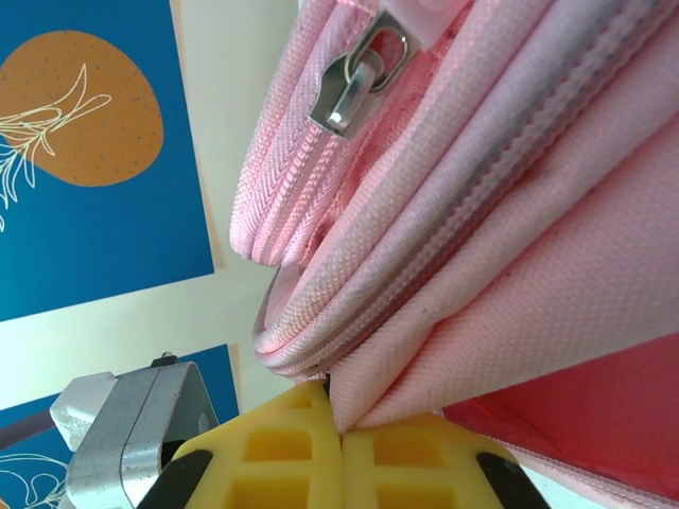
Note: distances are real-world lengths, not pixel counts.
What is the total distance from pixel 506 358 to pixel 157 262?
54.8 cm

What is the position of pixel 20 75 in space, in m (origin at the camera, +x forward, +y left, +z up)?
(0.415, 0.318, 0.180)

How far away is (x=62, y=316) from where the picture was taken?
515 millimetres

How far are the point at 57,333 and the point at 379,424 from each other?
57.9 cm

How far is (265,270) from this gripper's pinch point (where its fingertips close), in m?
0.538

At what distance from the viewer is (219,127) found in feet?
1.694

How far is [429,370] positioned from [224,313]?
22.99 inches

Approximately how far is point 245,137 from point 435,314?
0.512 meters

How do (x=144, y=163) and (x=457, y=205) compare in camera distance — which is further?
(x=144, y=163)

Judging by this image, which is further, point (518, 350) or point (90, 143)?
point (90, 143)

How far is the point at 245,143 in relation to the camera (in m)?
0.537

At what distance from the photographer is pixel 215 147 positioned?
1.718 feet

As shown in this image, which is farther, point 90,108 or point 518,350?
point 90,108

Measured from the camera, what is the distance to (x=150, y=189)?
50.8 cm

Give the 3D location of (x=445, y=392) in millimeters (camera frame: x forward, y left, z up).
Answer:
(68, -18, -23)

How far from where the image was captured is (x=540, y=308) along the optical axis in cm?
6.1

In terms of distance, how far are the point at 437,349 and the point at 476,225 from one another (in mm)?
21

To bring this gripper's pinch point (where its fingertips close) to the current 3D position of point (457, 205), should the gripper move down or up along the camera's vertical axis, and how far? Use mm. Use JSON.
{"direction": "up", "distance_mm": 41}

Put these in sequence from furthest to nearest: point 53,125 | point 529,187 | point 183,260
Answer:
point 183,260, point 53,125, point 529,187

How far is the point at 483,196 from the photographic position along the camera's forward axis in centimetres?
6.0

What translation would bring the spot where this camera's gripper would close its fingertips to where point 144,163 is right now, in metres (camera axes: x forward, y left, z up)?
(0.401, 0.231, 0.142)

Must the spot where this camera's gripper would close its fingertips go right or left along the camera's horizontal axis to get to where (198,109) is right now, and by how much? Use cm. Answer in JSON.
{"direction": "left", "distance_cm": 16.8}

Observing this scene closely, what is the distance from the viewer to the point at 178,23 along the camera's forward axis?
1.500 ft

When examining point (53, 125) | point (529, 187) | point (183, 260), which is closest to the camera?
point (529, 187)

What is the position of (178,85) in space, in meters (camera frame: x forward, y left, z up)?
(0.480, 0.184, 0.196)

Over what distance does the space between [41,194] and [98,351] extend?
8.55 inches

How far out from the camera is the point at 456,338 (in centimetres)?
6.7
